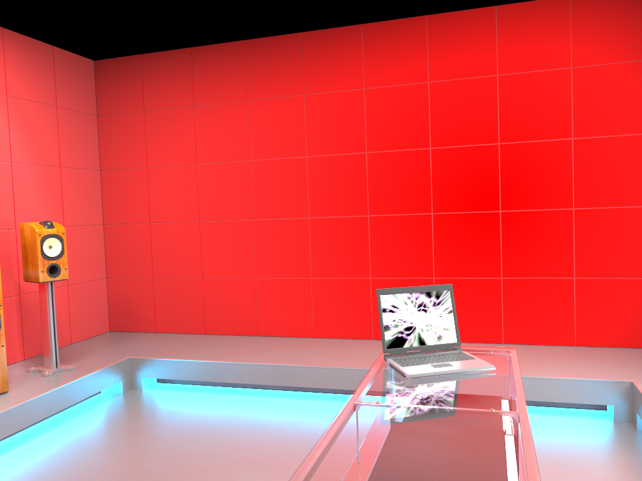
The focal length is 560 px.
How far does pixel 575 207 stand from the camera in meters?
3.98

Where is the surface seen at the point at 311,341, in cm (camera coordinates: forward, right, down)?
(450, -8, 82)

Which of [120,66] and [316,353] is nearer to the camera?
[316,353]

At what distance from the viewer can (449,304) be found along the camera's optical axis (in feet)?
7.64

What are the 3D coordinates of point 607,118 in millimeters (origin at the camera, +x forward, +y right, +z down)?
(3887, 2005, -857)

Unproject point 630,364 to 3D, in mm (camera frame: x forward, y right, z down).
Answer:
(3555, 1978, 792)

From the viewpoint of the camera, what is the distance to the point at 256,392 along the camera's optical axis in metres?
4.05

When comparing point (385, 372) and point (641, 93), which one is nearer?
point (385, 372)

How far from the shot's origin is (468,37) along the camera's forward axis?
412 centimetres

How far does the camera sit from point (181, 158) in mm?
4868

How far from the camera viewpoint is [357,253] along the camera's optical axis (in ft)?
14.7

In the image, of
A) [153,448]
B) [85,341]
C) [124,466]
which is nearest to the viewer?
[124,466]

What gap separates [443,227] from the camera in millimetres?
4256

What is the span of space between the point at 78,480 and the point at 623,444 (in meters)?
2.83

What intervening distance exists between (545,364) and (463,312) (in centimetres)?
78

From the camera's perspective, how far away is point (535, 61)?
400cm

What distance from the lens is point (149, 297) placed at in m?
5.05

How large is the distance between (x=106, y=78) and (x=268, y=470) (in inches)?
151

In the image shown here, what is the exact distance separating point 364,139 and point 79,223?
2.57m

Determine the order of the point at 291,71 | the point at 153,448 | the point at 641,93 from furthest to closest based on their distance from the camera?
1. the point at 291,71
2. the point at 641,93
3. the point at 153,448

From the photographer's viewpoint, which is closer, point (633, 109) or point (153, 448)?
point (153, 448)

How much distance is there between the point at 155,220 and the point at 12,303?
134 cm

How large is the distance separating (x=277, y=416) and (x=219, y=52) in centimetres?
301
